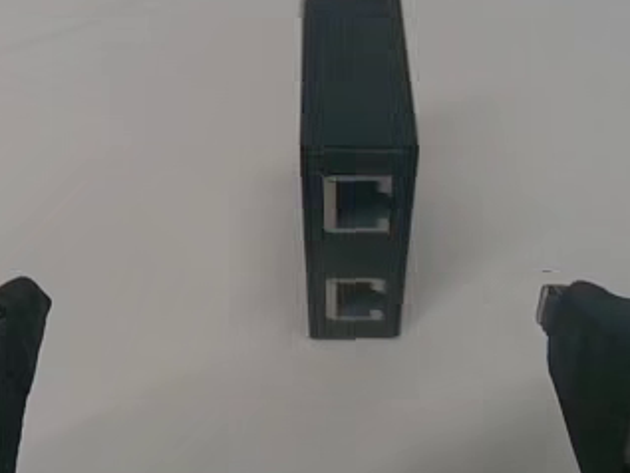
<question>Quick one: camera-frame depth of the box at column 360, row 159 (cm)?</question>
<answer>about 12.6 cm</answer>
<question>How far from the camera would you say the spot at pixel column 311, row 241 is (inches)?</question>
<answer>about 5.4 in</answer>
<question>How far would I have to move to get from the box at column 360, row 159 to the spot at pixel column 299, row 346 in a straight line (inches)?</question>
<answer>about 1.8 in</answer>
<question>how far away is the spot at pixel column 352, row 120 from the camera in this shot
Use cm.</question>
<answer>about 12.9 cm</answer>
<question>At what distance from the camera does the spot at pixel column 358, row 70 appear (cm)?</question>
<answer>about 13.7 cm</answer>
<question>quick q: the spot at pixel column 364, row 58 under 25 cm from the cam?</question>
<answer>yes</answer>
